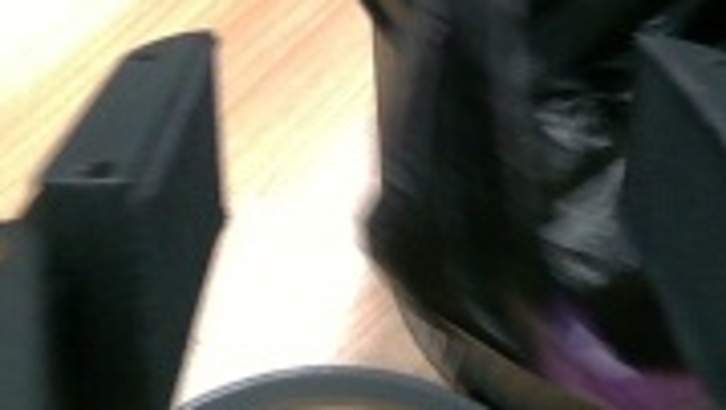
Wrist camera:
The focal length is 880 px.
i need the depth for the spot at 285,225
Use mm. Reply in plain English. It's about 427 mm away.
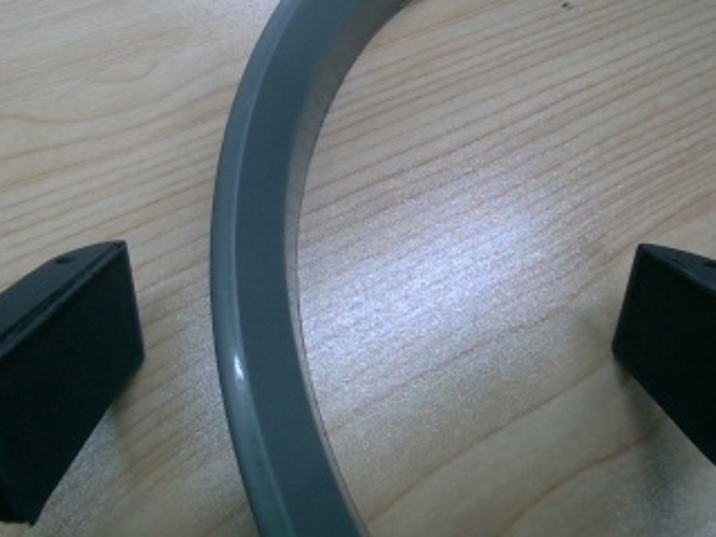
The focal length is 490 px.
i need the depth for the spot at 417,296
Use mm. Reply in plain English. It's about 101 mm away.
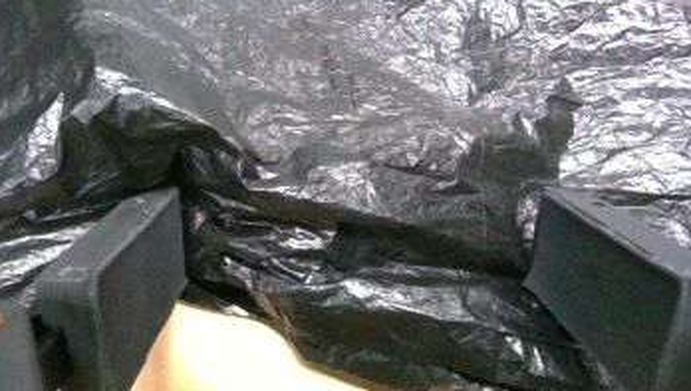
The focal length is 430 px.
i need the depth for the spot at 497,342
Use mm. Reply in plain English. It's about 87 mm away.
